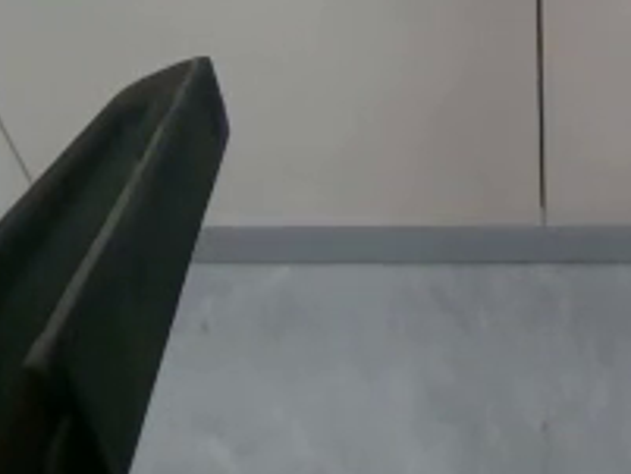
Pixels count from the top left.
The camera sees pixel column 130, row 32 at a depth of 73.5 cm.
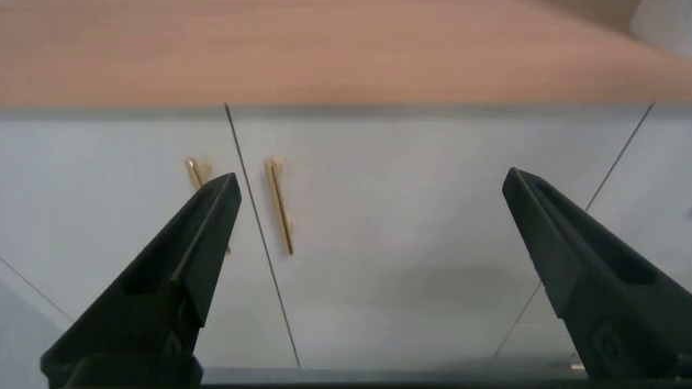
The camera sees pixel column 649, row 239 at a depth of 46.8 cm.
